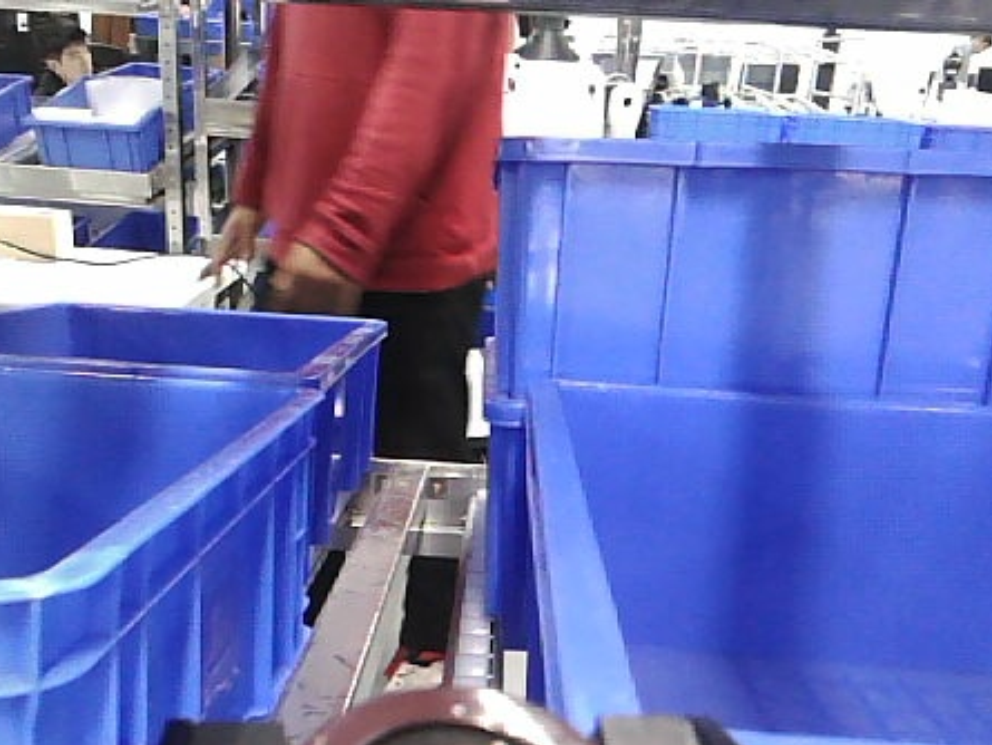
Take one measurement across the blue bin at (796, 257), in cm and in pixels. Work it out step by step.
True size ≈ 14.3 cm
Endpoints: (794, 394), (798, 146)
Size in the image = √((798 - 794)² + (394 - 146)²) = 248 px
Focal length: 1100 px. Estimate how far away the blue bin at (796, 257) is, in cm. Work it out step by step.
Distance from the camera = focal length · true size / size in the image = 1100 · 14.3 / 248 = 63.4 cm
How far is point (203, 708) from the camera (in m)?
0.475
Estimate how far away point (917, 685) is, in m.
0.648
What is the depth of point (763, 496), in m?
0.654
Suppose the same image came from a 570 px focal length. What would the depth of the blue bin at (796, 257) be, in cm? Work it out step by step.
Distance from the camera = focal length · true size / size in the image = 570 · 14.3 / 248 = 32.9 cm
